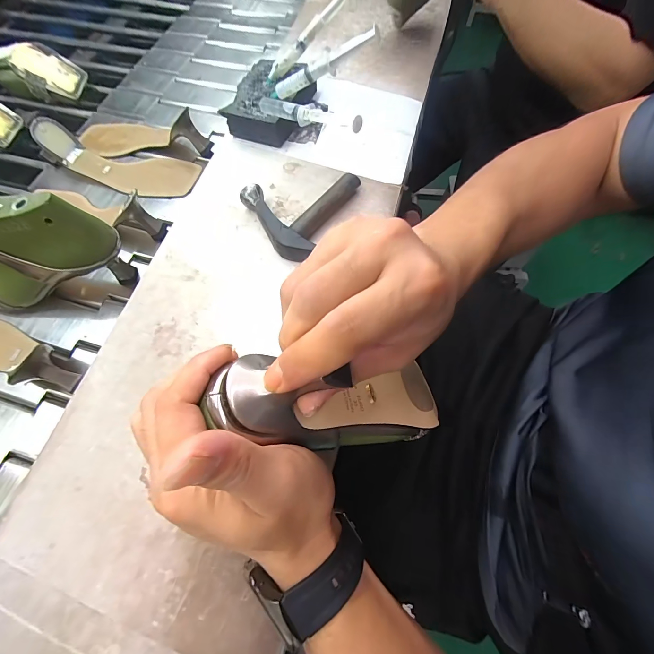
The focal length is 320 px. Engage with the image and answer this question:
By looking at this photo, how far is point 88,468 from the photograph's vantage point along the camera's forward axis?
0.268 m

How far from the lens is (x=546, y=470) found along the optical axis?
1.010 feet

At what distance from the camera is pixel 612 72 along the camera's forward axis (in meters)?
0.420

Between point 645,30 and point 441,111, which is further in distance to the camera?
point 441,111

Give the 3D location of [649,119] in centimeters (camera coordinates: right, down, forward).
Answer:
(24.1, -15.5, 23.6)

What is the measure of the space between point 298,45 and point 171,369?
17.00 inches

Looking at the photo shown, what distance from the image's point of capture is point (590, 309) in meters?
0.346

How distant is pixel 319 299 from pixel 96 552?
0.906 feet

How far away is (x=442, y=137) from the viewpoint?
78.8 cm

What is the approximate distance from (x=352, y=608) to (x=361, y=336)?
15.0cm

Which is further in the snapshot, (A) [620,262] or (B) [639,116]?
(A) [620,262]

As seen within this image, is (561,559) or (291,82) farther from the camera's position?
(291,82)

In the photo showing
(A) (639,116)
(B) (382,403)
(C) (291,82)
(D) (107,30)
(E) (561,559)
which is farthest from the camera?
(D) (107,30)

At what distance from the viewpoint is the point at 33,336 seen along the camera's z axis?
1.237 ft

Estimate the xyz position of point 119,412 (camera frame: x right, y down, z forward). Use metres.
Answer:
(-0.188, 0.077, 0.285)

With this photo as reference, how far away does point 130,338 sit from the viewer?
0.315 m

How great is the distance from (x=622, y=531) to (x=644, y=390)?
0.102 m

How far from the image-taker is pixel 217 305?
0.331 meters

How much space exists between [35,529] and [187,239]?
297mm

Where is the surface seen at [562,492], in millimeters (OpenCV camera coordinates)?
(207, 146, 277)

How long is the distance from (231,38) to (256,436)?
814 mm

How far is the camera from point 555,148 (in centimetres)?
26.3

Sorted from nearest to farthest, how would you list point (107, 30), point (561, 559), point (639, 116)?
point (639, 116) < point (561, 559) < point (107, 30)
